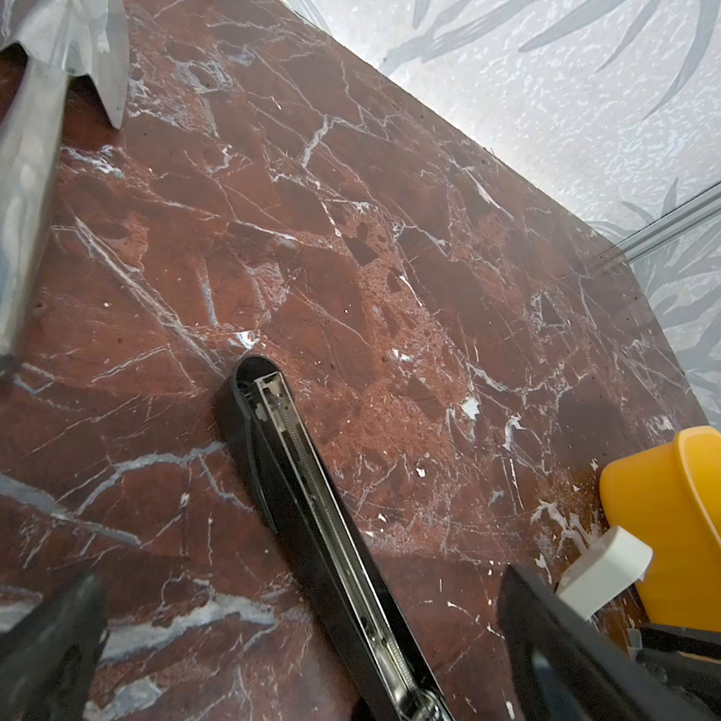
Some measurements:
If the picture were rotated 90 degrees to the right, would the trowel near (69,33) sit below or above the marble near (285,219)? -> above
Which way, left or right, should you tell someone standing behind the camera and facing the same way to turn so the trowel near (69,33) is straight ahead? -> left
